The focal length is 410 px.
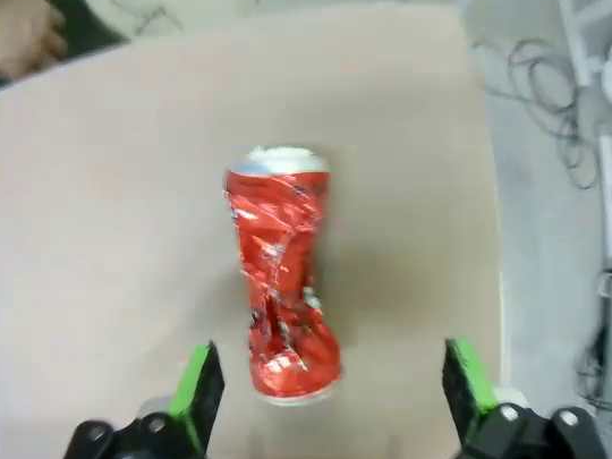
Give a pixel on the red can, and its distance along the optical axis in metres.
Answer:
(282, 292), 0.195 metres

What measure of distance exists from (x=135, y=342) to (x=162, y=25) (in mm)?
1023

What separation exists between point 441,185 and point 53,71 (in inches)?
10.33

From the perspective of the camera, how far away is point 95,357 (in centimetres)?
23.8

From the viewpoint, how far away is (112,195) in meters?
0.23

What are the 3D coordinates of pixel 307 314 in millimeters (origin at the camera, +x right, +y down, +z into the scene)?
(1, 43, 202)

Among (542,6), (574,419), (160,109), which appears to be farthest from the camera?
(542,6)

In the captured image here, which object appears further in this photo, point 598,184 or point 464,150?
point 598,184

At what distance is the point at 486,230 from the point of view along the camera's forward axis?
0.24 metres

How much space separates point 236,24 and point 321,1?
36.04 inches

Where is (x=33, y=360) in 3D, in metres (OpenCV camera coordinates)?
(-0.197, 0.092, 0.238)

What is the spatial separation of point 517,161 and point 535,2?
0.58m

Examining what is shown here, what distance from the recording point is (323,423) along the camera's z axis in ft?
0.80

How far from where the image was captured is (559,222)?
114.5 centimetres

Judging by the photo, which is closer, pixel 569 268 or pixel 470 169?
pixel 470 169

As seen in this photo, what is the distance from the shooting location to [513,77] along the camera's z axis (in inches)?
43.45

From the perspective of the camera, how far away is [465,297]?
0.788 feet

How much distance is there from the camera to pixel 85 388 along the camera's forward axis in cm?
24.0
